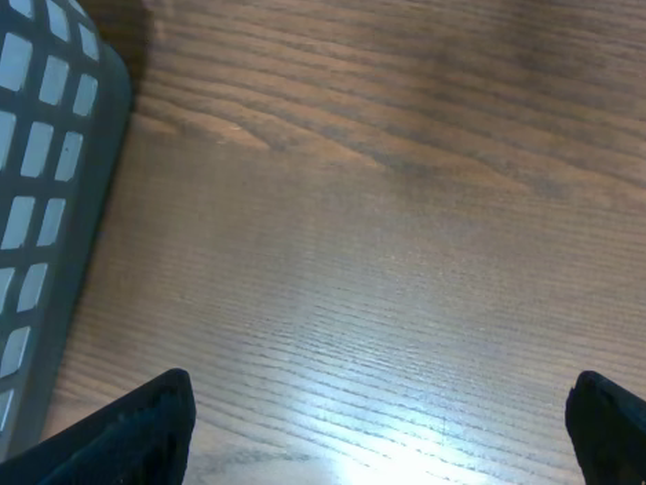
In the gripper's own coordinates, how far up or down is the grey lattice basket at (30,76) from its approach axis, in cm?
Up: 5.0 centimeters.
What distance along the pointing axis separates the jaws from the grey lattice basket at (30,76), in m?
0.139 meters.
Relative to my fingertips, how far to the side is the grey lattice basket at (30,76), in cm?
Left: 15.5 centimeters.
